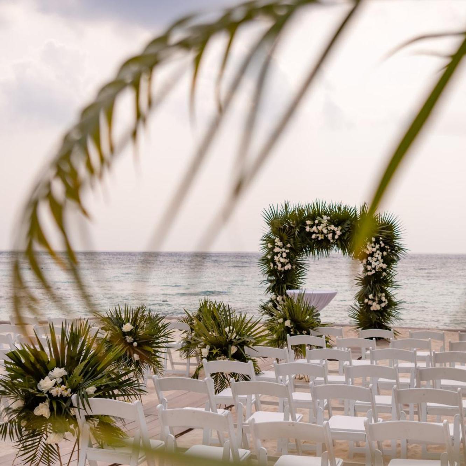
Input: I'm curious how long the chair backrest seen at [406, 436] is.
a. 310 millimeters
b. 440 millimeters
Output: b
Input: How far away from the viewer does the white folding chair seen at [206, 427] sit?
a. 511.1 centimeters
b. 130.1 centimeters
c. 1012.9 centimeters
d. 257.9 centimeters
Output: a
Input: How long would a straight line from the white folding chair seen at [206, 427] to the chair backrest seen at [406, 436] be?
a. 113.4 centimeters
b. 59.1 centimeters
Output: a
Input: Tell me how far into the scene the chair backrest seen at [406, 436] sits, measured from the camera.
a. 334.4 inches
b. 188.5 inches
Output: b
